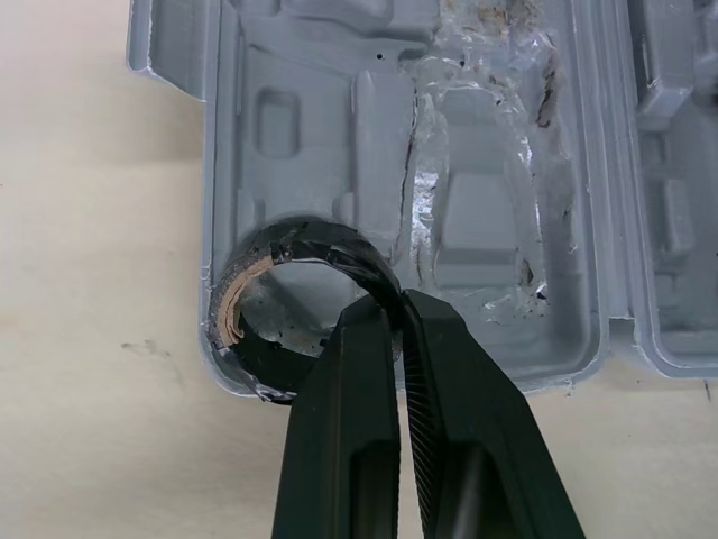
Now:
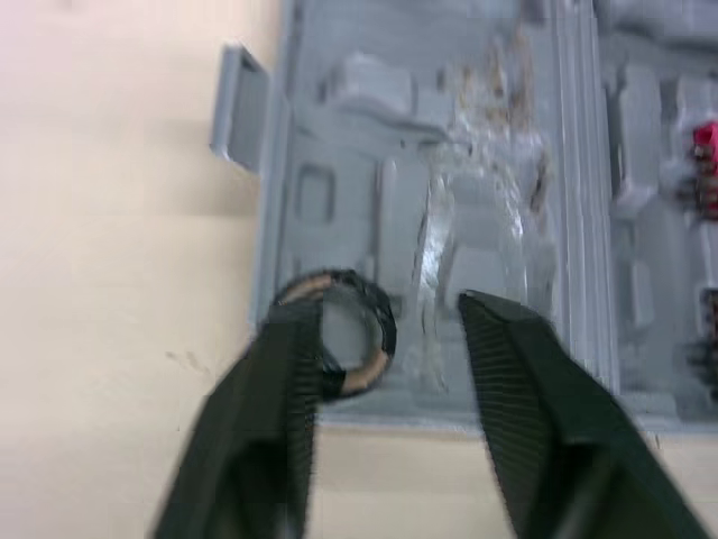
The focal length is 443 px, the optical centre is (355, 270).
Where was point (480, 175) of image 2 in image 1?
[476, 89]
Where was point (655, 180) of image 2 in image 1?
[689, 80]
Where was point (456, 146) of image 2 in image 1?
[444, 55]
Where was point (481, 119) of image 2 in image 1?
[473, 20]
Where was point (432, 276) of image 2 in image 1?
[425, 212]
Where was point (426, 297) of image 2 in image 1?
[420, 236]
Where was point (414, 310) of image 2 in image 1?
[407, 253]
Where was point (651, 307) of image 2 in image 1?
[690, 231]
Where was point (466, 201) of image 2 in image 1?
[460, 120]
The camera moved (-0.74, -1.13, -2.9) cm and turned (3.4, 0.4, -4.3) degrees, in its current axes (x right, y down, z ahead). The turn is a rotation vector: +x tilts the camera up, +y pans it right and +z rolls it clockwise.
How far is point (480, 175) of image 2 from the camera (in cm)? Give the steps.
Same point in image 1: (476, 89)
Lens distortion: small
Corrected for the turn = (476, 89) rotated by (-3.4, -0.4, 4.3) degrees = (482, 128)
Shift in y = 128 - 175 = -47 px
Pixels from centre = 128 - 270 = -142 px
Depth = (focal length * move down - pixels from centre * move ahead) / shift = (443 * (-1.13) - (-142) * (-2.9)) / (-47) = (-500.59 - 411.8) / (-47) = -912.39 / (-47) = 19.4 cm
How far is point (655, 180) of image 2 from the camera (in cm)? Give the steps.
Same point in image 1: (689, 80)
Lens distortion: too large to triangulate
Depth: about 18.6 cm
